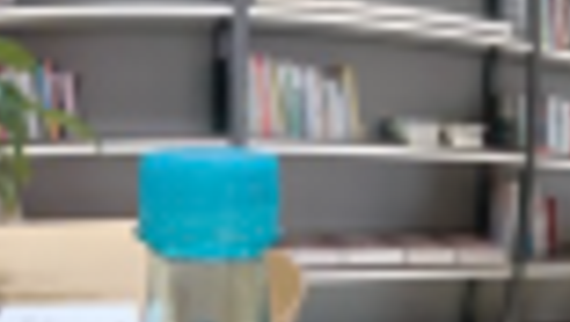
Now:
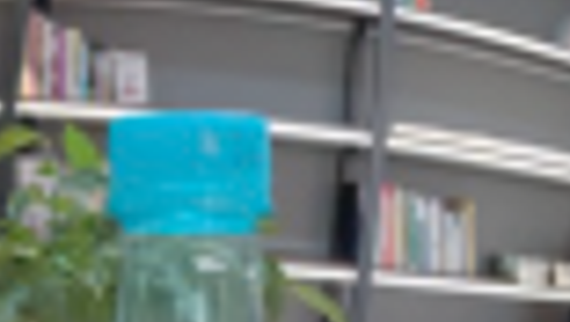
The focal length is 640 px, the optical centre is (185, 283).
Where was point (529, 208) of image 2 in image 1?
[419, 72]
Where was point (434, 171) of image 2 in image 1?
[307, 39]
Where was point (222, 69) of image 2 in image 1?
out of view
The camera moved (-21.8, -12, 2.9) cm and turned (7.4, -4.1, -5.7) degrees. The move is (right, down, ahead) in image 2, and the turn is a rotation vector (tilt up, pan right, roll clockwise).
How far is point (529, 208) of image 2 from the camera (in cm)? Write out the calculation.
Match in image 1: (419, 72)
Lens distortion: too large to triangulate
Estimated depth ≈ 218.6 cm
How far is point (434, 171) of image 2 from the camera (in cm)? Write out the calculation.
Match in image 1: (307, 39)
Lens distortion: too large to triangulate
Estimated depth ≈ 214.7 cm
